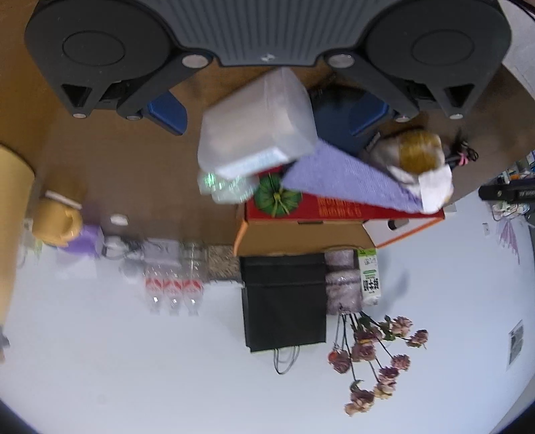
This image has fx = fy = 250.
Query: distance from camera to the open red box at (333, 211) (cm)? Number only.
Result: 29.9
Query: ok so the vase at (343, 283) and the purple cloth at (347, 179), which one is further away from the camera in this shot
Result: vase
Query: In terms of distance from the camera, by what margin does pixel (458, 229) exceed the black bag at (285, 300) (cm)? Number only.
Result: 43.4
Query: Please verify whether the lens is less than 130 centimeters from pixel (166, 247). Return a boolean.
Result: True
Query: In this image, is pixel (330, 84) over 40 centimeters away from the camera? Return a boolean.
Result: False
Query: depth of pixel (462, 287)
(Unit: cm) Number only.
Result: 98.1
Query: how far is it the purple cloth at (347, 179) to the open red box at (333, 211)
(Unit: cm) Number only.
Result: 6.4
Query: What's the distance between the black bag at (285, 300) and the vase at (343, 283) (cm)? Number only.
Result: 20.2
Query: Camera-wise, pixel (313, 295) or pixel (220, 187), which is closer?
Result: pixel (220, 187)
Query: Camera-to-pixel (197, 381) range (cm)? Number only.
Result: 61.4
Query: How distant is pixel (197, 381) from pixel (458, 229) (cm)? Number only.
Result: 149.6
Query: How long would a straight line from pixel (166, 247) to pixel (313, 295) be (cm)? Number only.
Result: 46.5
